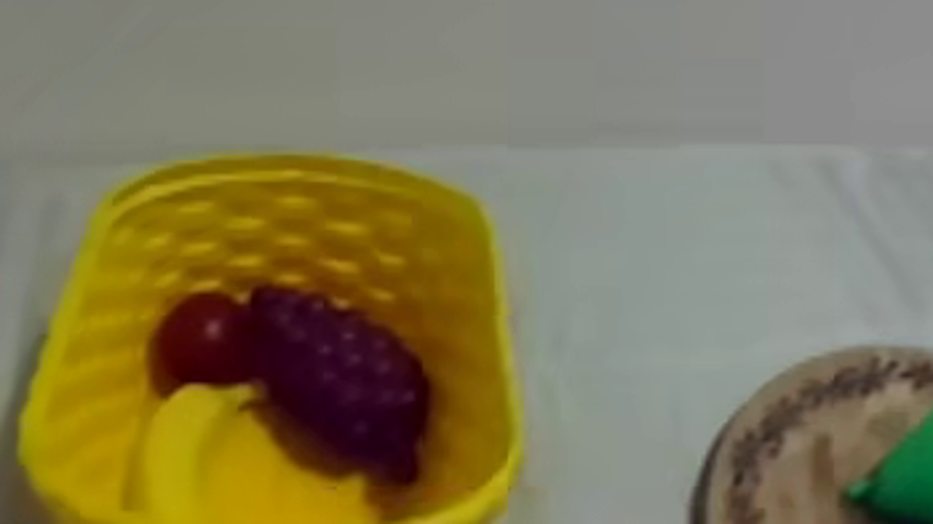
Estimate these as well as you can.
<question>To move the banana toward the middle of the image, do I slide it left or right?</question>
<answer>right</answer>
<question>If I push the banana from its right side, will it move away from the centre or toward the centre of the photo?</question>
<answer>away from the centre</answer>
